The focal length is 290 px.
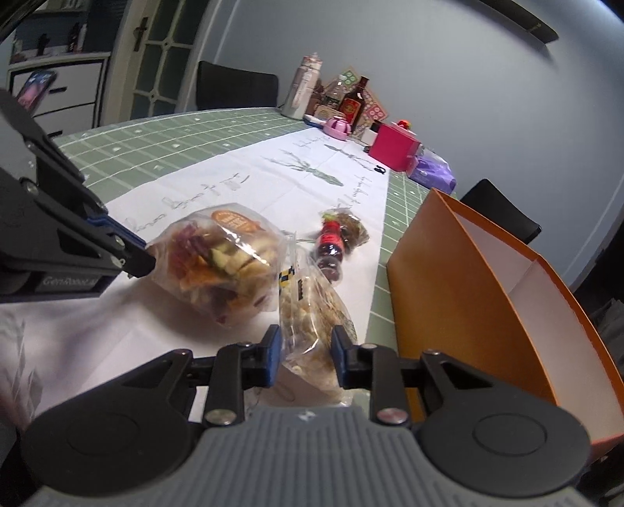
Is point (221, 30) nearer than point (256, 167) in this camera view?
No

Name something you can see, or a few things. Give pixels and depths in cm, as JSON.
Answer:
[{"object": "plain pale grey wall", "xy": [487, 78], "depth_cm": 82.0}, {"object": "glazed door", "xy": [163, 58], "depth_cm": 126.2}]

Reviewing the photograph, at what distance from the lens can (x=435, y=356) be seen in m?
0.09

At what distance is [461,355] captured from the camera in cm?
16.5

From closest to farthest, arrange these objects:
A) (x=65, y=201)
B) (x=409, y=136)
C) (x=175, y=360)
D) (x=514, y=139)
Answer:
(x=175, y=360)
(x=65, y=201)
(x=409, y=136)
(x=514, y=139)

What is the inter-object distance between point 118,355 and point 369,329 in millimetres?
206

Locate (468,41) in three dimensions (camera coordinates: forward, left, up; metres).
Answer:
(0.769, -0.626, 0.873)

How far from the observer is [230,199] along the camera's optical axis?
1.129ft

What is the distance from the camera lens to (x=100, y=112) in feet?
4.61

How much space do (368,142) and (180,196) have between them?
0.91 m

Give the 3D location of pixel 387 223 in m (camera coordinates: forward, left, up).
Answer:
(0.471, -0.129, 0.067)

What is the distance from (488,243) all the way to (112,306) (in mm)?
405

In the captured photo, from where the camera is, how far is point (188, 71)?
1.18 m

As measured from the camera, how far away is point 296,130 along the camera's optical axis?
2.609ft

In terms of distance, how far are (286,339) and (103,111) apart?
213.4 centimetres

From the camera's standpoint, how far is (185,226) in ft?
0.55

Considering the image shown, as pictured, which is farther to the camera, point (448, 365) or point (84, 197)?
point (84, 197)

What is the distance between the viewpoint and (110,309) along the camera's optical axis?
171 mm
